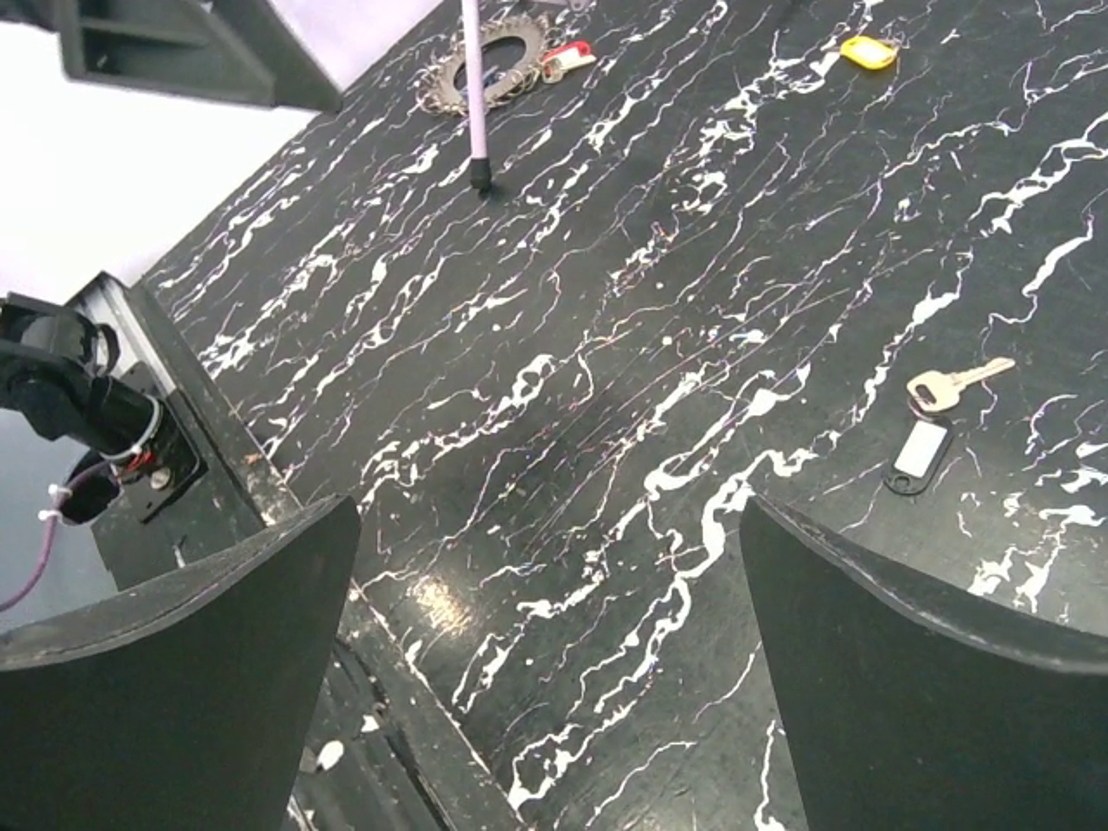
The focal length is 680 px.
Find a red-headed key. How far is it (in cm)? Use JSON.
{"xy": [566, 61], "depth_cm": 64.8}
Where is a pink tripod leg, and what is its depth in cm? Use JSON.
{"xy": [471, 87], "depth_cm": 56.1}
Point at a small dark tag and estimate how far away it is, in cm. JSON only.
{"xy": [918, 461], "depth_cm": 34.5}
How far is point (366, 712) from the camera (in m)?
0.403
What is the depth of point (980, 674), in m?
0.067
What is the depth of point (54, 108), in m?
0.689
